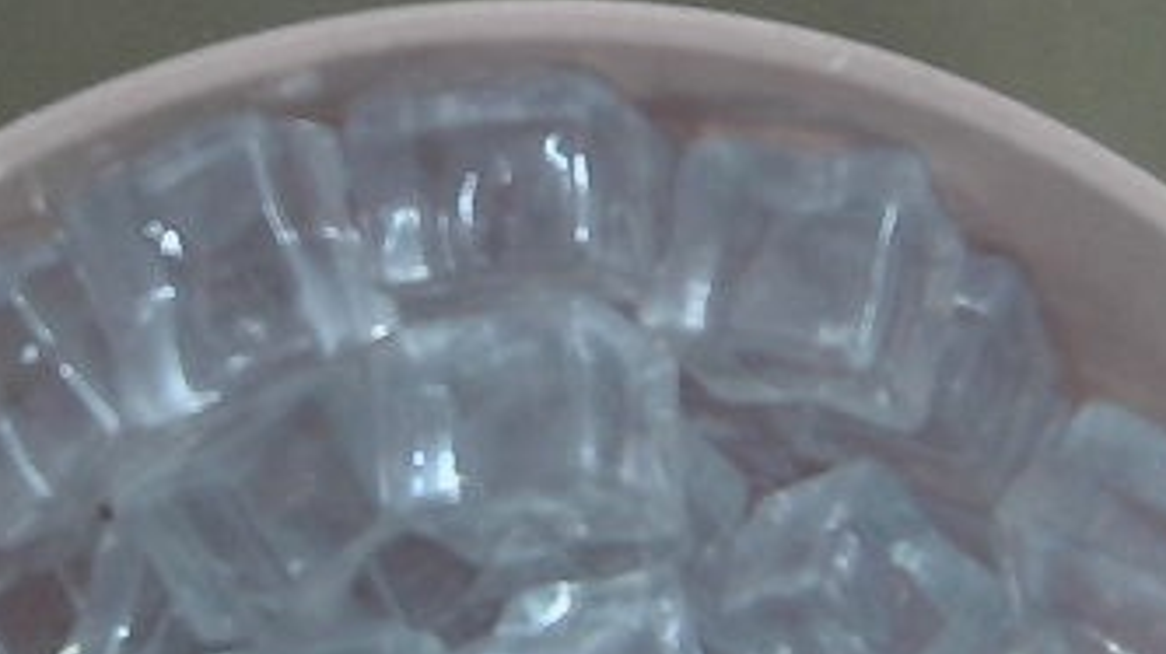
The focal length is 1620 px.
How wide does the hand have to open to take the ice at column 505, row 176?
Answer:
My estimate is 2.2 cm.
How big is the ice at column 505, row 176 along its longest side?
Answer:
3.3 cm or so.
